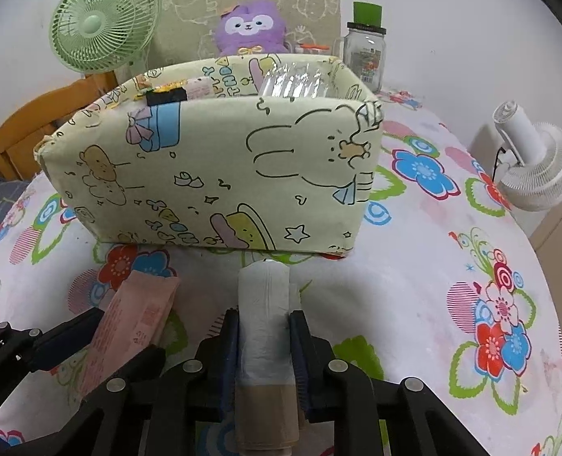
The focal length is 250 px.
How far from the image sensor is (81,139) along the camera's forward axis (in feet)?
0.30

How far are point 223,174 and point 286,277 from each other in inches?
2.34

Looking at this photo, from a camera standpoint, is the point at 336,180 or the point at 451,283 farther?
the point at 451,283

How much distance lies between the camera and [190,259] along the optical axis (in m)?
0.16

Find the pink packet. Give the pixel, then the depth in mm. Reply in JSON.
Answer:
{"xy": [135, 323], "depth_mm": 111}

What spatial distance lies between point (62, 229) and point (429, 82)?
0.76 m

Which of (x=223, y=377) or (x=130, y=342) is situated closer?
(x=223, y=377)

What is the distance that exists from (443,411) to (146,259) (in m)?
0.18

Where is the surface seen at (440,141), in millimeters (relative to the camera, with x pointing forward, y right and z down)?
(291, 228, -129)

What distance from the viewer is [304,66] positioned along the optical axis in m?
0.19

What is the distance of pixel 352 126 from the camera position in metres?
0.09

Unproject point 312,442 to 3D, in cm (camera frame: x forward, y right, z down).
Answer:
(8.6, 1.7, 10.0)

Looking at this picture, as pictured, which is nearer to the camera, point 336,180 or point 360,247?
point 336,180

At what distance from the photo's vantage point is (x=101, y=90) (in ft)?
1.49

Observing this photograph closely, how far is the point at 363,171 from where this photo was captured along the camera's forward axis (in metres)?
0.11

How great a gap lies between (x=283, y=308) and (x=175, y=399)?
6.7 cm

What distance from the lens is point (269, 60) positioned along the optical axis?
0.625 feet

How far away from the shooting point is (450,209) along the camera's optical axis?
0.19m
